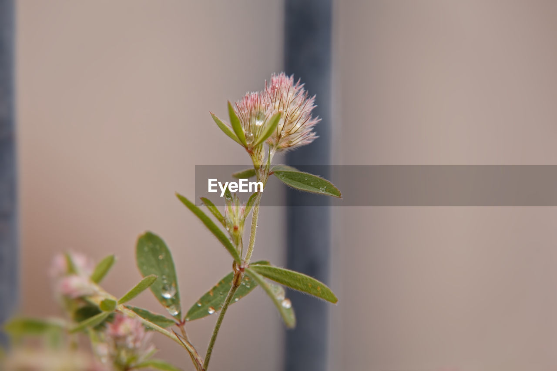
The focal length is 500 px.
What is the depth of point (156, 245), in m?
0.085
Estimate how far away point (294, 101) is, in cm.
7.5
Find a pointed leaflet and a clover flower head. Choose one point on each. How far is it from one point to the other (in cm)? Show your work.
Pointed leaflet: pixel (159, 267), depth ~ 8.5 cm
Clover flower head: pixel (290, 112), depth ~ 7.5 cm
Difference in the image plane ~ 3.4 cm
Depth difference = 8.5 - 7.5 = 1.0 cm
Total distance = sqrt(difference in the image plane**2 + depth difference**2) = sqrt(3.4**2 + 1.0**2) = 3.5 cm
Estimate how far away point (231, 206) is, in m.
0.071
